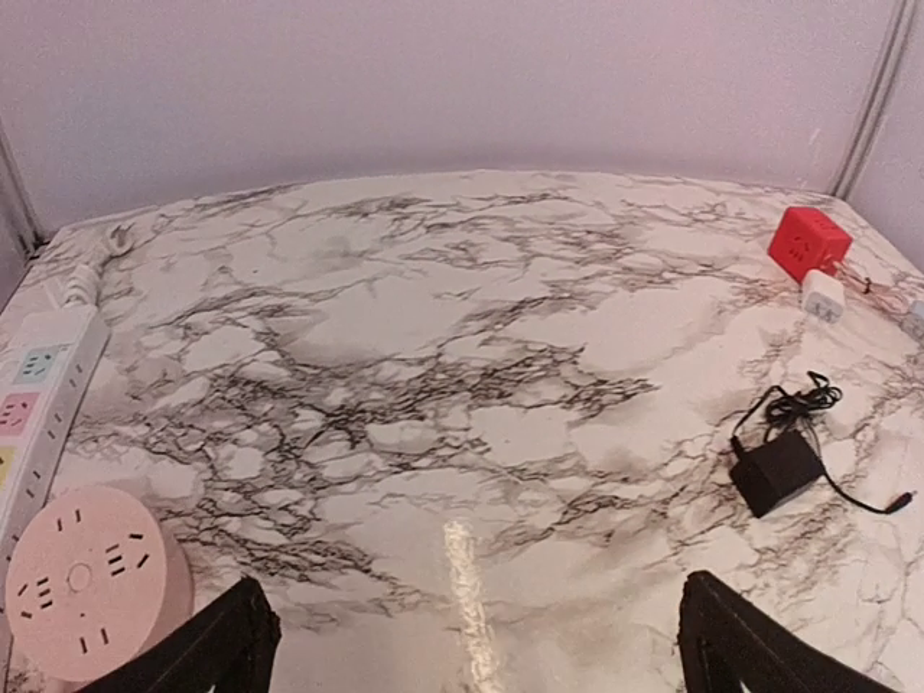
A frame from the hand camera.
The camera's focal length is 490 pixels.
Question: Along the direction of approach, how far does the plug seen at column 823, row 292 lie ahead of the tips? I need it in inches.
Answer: Roughly 11.3 inches.

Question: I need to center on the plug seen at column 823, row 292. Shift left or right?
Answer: Right.

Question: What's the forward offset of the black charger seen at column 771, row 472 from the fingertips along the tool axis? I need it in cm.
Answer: About 11.9 centimeters, forward only.

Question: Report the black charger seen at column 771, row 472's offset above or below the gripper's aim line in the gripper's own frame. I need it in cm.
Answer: It's 6.6 centimeters down in the gripper's frame.

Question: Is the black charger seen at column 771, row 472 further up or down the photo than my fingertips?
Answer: The black charger seen at column 771, row 472 is further up in the photo.

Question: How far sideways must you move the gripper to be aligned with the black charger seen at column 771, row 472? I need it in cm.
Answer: 16.4 centimeters to the right, more or less.

